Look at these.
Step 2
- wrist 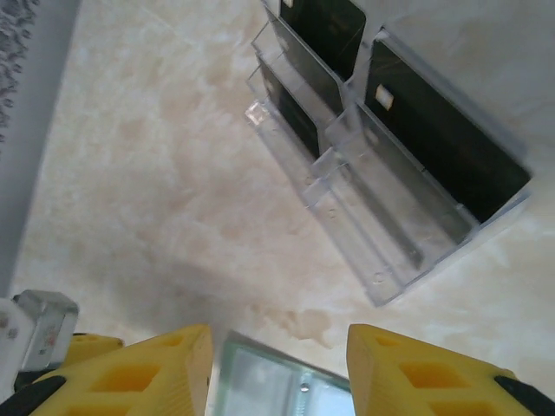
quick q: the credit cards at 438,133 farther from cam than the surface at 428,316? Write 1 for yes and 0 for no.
0
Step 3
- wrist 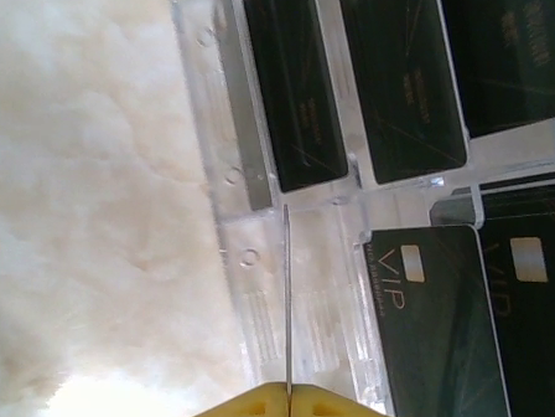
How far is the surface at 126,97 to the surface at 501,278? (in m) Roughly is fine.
Roughly 0.17 meters
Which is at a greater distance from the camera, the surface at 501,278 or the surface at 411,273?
The surface at 411,273
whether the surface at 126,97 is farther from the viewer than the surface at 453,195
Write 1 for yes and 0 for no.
1
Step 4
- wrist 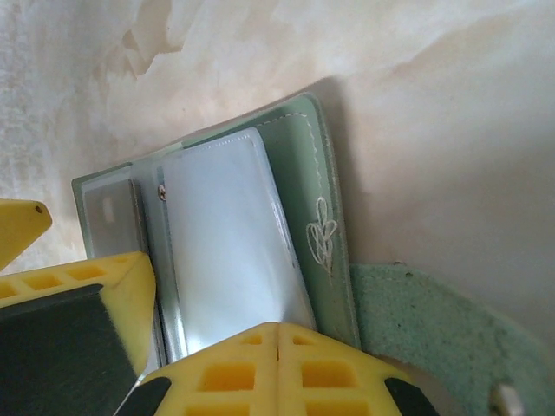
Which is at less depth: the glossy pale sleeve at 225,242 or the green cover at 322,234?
The green cover
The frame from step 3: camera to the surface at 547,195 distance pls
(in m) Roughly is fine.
Roughly 0.11 meters
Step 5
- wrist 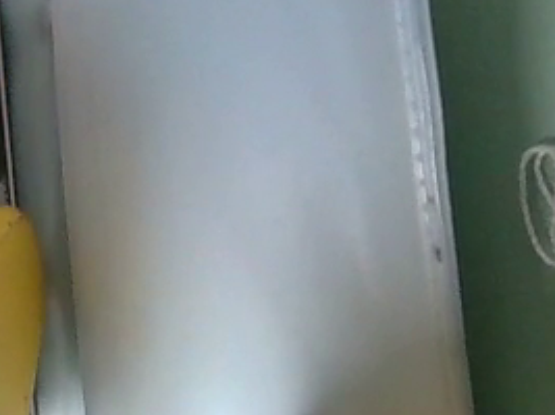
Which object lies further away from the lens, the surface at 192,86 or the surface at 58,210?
The surface at 58,210
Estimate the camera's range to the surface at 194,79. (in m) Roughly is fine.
Roughly 0.09 meters
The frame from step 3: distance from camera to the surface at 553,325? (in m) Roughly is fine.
Roughly 0.11 meters
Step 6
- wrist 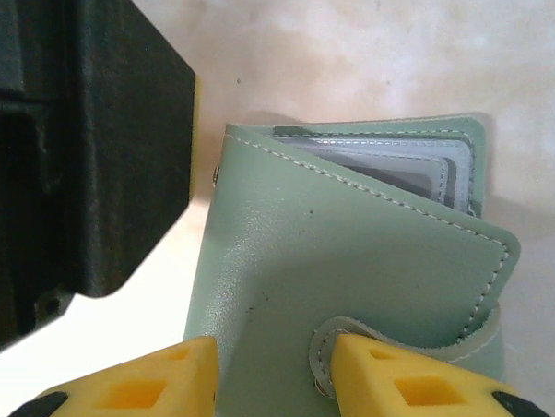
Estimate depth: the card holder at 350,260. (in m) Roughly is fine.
Roughly 0.09 meters
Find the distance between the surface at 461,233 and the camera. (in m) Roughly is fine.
Roughly 0.08 meters
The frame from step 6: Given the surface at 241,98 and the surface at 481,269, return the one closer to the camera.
The surface at 481,269
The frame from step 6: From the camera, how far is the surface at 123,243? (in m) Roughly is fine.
Roughly 0.08 meters
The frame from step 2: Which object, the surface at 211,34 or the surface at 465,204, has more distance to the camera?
The surface at 211,34
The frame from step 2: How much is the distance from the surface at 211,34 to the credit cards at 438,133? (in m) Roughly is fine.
Roughly 0.33 meters
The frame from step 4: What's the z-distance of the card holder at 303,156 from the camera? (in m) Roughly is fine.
Roughly 0.08 meters
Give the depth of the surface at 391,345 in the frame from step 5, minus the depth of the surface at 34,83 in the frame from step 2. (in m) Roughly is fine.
-0.50 meters
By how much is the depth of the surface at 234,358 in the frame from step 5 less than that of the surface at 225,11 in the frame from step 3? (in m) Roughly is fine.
0.12 meters
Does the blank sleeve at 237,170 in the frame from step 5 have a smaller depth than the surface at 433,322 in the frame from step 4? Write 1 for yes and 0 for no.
0
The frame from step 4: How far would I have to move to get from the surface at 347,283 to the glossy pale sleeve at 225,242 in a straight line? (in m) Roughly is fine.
Roughly 0.04 meters
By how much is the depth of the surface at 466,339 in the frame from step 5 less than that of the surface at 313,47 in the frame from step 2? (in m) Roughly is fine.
0.13 meters
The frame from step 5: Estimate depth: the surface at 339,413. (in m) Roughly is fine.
Roughly 0.09 meters
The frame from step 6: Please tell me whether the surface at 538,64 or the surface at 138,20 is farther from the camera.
The surface at 538,64
